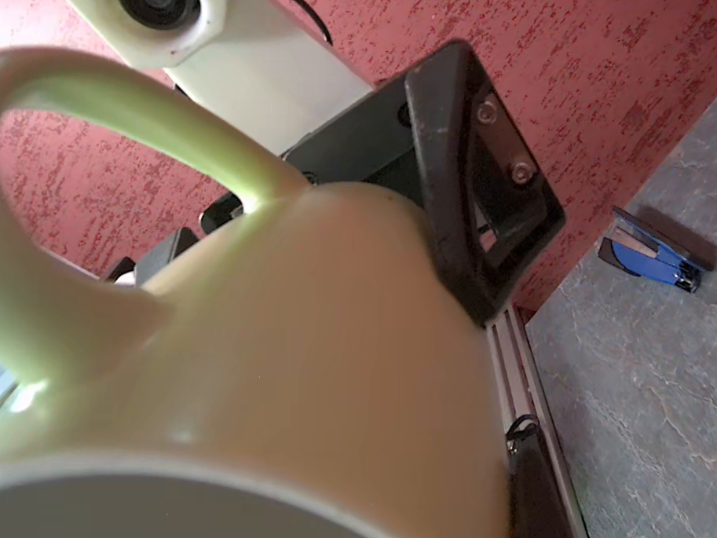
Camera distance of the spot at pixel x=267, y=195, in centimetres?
11.4 cm

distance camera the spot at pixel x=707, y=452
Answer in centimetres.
38.9 cm

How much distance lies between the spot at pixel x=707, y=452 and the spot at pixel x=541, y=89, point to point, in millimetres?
429 mm

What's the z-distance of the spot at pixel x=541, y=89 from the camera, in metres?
0.630 m

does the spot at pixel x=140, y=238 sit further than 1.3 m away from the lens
nope

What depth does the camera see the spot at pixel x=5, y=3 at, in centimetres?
65.6 cm

